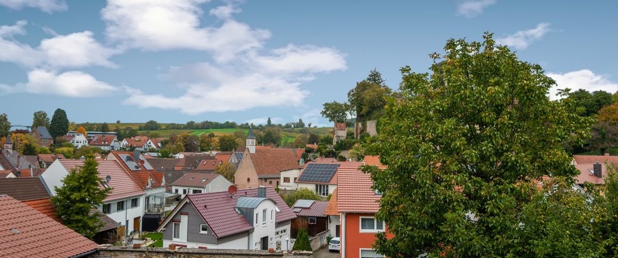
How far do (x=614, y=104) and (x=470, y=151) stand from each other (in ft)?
243

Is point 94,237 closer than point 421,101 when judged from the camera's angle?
No

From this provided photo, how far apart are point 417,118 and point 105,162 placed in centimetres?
3338

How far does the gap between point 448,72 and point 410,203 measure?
14.4 feet

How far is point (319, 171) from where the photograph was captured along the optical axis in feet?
192

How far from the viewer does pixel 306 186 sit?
5762 centimetres

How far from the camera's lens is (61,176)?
32094 millimetres

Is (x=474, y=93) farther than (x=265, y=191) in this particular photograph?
No

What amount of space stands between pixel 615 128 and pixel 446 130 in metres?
69.1

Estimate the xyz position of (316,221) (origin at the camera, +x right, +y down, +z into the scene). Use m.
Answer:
(0.62, 7.96, 38.03)

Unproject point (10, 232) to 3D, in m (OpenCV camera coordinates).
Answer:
(-7.54, 2.61, 11.14)

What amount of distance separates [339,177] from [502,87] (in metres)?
13.5

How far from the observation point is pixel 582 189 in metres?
16.9

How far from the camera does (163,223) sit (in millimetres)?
27938

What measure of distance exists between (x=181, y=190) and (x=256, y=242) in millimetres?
31550

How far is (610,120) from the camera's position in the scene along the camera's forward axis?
222 ft

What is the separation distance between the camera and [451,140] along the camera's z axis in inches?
496

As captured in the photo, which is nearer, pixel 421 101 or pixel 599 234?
pixel 599 234

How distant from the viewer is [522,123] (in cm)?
1304

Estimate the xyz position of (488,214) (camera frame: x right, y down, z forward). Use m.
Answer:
(4.92, 2.34, 12.10)

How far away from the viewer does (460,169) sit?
1281cm

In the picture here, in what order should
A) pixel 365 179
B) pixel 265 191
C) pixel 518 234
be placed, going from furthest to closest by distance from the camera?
pixel 265 191, pixel 365 179, pixel 518 234

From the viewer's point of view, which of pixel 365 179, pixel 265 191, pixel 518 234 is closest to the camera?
pixel 518 234
